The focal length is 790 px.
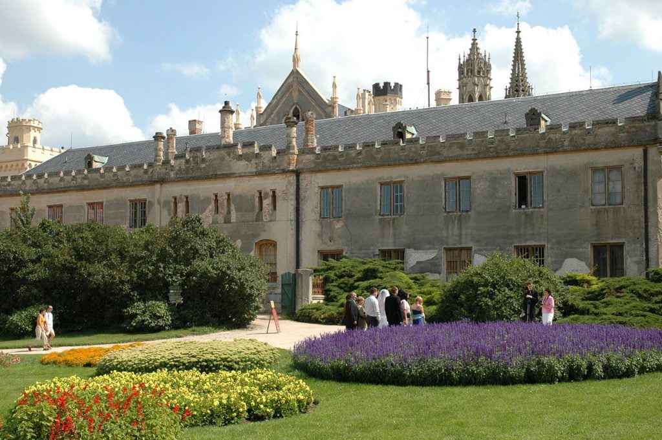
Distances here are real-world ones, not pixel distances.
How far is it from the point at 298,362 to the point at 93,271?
48.0ft

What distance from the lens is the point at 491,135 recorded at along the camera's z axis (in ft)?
113

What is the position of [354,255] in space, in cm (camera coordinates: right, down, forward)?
(108, 163, 3631)

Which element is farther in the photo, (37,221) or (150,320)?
(37,221)

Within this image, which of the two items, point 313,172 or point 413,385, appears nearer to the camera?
point 413,385

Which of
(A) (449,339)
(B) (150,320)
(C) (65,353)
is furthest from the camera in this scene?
(B) (150,320)

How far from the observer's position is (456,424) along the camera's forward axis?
39.3 ft

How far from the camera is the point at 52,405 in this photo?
10031 millimetres

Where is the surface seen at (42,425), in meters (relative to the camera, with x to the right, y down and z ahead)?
(-3.58, 2.55, 9.84)

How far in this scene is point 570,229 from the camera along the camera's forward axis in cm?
3209

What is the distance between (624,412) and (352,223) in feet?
81.2

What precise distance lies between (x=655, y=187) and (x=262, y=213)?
1780cm

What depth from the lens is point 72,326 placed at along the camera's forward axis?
1209 inches

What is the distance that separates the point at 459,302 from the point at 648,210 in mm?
11329

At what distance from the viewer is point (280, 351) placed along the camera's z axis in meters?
20.5

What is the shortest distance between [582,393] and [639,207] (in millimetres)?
19228

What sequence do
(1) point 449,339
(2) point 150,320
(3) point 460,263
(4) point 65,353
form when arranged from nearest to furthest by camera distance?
1. (1) point 449,339
2. (4) point 65,353
3. (2) point 150,320
4. (3) point 460,263

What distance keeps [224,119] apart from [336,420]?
31648 millimetres

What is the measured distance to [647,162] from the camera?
31.2 metres

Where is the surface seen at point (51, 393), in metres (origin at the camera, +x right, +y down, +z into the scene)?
(-3.74, 2.32, 10.59)

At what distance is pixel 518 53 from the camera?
7756cm

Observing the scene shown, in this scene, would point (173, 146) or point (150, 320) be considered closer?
point (150, 320)

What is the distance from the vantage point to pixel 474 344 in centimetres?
1572
